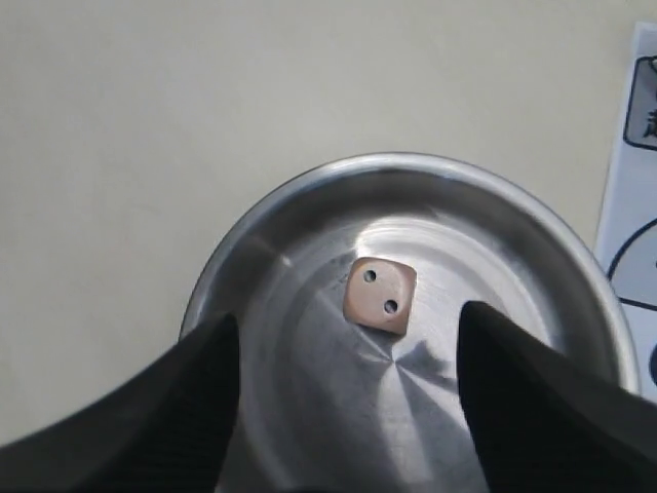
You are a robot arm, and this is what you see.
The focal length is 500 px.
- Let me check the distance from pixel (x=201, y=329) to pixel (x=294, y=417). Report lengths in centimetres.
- 15.3cm
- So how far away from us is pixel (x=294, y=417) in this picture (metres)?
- 0.240m
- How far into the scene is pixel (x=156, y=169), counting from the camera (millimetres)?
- 285mm
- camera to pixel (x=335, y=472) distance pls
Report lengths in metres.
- 0.233m
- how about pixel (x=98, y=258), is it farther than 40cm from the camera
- no
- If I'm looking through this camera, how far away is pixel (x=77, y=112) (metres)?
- 0.301m
